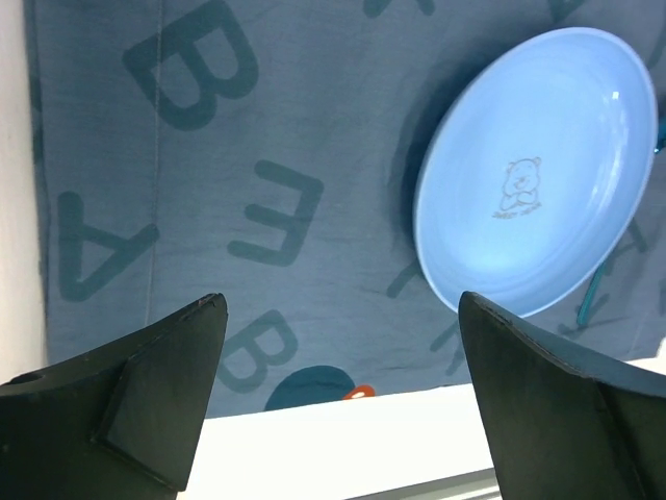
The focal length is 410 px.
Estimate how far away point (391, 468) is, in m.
0.371
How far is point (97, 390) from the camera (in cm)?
7.3
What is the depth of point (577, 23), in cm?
25.6
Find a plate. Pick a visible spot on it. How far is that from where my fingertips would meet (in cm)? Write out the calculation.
Where the fingertips would meet: at (340, 303), depth ≈ 14.9 cm
Plate: at (536, 172), depth ≈ 29.0 cm
Ahead = object depth - fingertip depth = 29.0 - 14.9 = 14.1 cm
Right of the fingertips ≈ 14.2 cm
Down from the fingertips ≈ -7.5 cm
Distance = √(ahead² + right² + down²) = √(14.1² + 14.2² + (-7.5)²) = 21.4 cm
